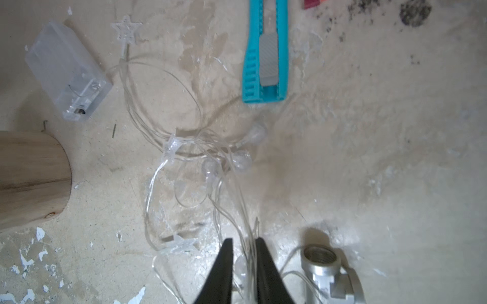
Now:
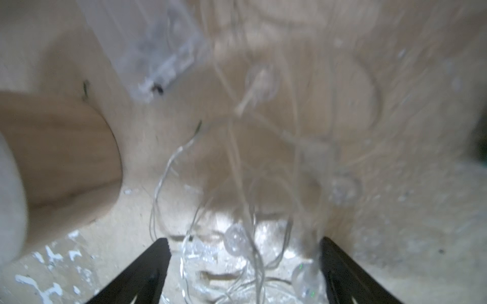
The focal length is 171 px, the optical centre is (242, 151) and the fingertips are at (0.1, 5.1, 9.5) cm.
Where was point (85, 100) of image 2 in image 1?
[43, 131]
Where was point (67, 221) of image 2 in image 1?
[27, 203]
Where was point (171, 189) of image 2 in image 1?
[102, 174]
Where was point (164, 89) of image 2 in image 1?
[85, 110]
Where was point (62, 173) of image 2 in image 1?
[22, 169]
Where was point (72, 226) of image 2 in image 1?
[32, 208]
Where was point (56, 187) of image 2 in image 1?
[18, 176]
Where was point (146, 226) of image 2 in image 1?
[91, 208]
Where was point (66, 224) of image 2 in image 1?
[26, 204]
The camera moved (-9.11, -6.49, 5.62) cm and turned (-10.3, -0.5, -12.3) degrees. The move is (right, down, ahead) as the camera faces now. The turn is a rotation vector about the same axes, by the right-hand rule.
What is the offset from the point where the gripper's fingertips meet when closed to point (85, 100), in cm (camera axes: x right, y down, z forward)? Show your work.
In image 1: (43, 131)
Lens distortion: small
Corrected for the turn = (43, 131) rotated by (10.3, 0.5, 12.3) degrees = (47, 55)
Disparity in y = 55 - 100 = -45 px
Pixels from centre = 55 - 151 = -96 px
Depth = (focal length · move down - pixels from centre · move ahead) / disparity = (171 · (-6.49) - (-96) · 5.62) / (-45) = (-1109.79 - (-539.52)) / (-45) = -570.27 / (-45) = 12.7 cm
Right of the camera ≈ -11.7 cm
Down from the camera ≈ -3.6 cm
From the fingertips = (right, down, depth) - fingertips = (-11.7, -3.6, 12.7) - (0.1, 5.1, 9.5) = (-11.8, -8.7, 3.2) cm
Between the fingers? no
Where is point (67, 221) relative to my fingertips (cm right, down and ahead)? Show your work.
In image 1: (27, 203)
Lens distortion: small
Corrected for the turn = (27, 203) rotated by (10.3, 0.5, 12.3) degrees = (31, 126)
Disparity in y = 126 - 221 = -95 px
Pixels from centre = 126 - 151 = -25 px
Depth = (focal length · move down - pixels from centre · move ahead) / disparity = (171 · (-6.49) - (-25) · 5.62) / (-95) = (-1109.79 - (-140.5)) / (-95) = -969.29 / (-95) = 10.2 cm
Right of the camera ≈ -10.5 cm
Down from the camera ≈ 3.9 cm
From the fingertips = (right, down, depth) - fingertips = (-10.5, 3.9, 10.2) - (0.1, 5.1, 9.5) = (-10.6, -1.2, 0.7) cm
Between the fingers? no
